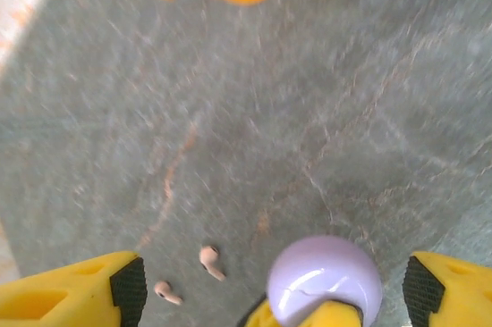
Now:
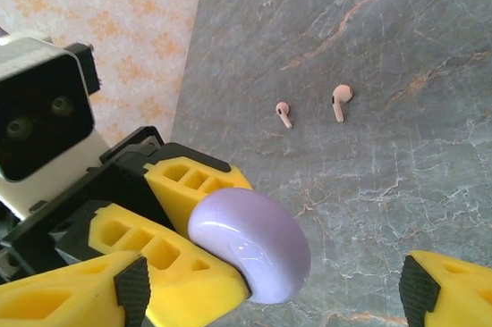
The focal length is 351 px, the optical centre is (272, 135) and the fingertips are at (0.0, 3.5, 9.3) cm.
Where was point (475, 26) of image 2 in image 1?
[275, 163]
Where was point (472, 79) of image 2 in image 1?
[301, 205]
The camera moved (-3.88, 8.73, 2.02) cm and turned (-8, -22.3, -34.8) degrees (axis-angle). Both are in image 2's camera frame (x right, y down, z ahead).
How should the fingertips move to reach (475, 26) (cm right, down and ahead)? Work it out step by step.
Same point in image 1: (275, 163)
Lens distortion: small
With the camera's turn undone = (275, 163) rotated by (8, 22.3, 34.8) degrees = (407, 156)
Parallax in y = 156 - 26 = 130 px
Pixels from centre = 156 - 135 = 21 px
Depth = (focal length * move down - pixels from centre * move ahead) / parallax = (351 * 8.73 - 21 * 2.02) / 130 = (3064.23 - 42.42) / 130 = 3021.81 / 130 = 23.2 cm
Right of the camera: about 13.6 cm
Down from the camera: about -7.3 cm
From the fingertips = (right, down, depth) - fingertips = (13.6, -7.3, 23.2) - (0.0, 3.5, 9.3) = (13.6, -10.8, 13.9) cm
Between the fingers? no
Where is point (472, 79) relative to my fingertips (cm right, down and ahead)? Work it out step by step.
Same point in image 1: (301, 205)
Lens distortion: small
With the camera's turn undone = (301, 205) rotated by (8, 22.3, 34.8) degrees = (404, 208)
Parallax in y = 208 - 79 = 129 px
Pixels from centre = 208 - 135 = 73 px
Depth = (focal length * move down - pixels from centre * move ahead) / parallax = (351 * 8.73 - 73 * 2.02) / 129 = (3064.23 - 147.46) / 129 = 2916.77 / 129 = 22.6 cm
Right of the camera = (x - centre x) * depth / focal length = (472 - 272) * 22.6 / 351 = 12.9 cm
Down from the camera = (y - centre y) * depth / focal length = (79 - 135) * 22.6 / 351 = -3.6 cm
From the fingertips = (right, down, depth) - fingertips = (12.9, -3.6, 22.6) - (0.0, 3.5, 9.3) = (12.9, -7.1, 13.3) cm
Between the fingers? no
